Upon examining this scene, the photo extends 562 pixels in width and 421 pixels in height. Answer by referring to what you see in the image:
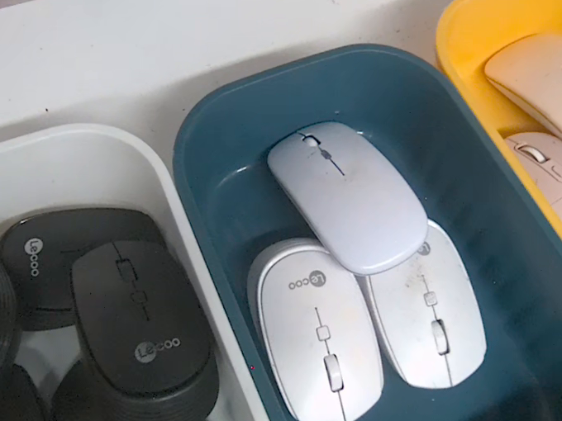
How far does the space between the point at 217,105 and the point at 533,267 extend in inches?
7.31

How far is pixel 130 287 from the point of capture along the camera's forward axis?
0.262 meters

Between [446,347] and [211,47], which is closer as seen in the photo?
[446,347]

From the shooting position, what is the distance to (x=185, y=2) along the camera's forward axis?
42.3 centimetres

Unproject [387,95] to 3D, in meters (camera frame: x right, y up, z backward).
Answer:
(0.064, 0.065, -0.346)

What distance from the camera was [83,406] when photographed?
0.854 ft

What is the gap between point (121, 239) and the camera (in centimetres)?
30.1

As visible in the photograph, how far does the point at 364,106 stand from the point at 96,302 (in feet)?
0.649

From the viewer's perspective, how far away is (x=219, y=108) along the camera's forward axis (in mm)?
308

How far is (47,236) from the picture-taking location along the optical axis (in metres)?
0.292

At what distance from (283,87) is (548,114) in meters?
0.172

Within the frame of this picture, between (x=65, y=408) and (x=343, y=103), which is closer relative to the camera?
(x=65, y=408)

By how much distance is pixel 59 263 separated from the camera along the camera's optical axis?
0.285 meters

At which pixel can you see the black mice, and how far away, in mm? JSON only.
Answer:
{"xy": [139, 352], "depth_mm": 240}

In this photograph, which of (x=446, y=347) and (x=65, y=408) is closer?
(x=65, y=408)

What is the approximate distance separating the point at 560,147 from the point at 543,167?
0.024 metres

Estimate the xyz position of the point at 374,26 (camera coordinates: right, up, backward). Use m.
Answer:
(0.069, 0.129, -0.431)

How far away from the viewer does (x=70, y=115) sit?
368 mm
